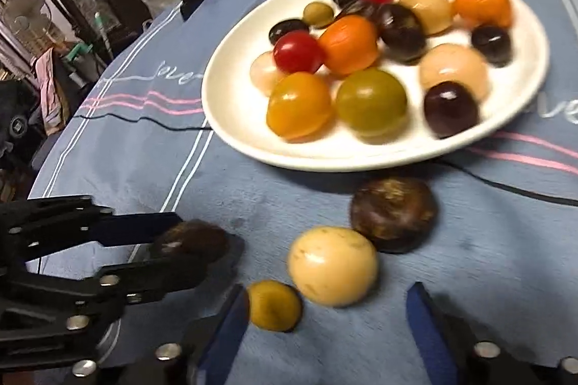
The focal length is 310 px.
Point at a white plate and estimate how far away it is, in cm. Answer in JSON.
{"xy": [231, 121], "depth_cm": 19.6}
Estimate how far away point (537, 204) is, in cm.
13.4
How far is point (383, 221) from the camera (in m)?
0.141
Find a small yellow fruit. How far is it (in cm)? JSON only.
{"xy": [275, 305], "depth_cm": 14.0}
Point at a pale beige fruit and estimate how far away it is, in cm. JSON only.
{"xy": [333, 265], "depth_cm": 12.6}
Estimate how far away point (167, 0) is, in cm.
88.3
